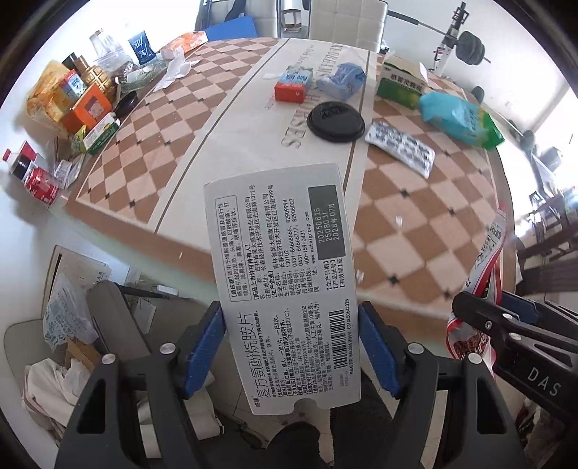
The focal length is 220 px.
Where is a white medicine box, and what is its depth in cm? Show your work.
Location: (284, 274)
Opposite edges: (219, 300), (355, 281)
Size in pixels = √((355 - 219)² + (300 - 281)²) = 137 px
Actual size ≈ 7.0 cm
Depth = focal length · actual size / size in pixels = 220 · 7.0 / 137 = 11.2 cm
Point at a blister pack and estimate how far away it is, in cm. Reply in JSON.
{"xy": [399, 148], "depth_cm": 28.0}
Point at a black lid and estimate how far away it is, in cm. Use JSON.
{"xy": [335, 117], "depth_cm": 28.9}
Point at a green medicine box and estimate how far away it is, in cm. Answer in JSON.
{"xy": [401, 84], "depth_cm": 27.8}
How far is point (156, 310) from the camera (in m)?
0.924
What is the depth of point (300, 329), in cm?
10.9
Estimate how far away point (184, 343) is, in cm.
7.5
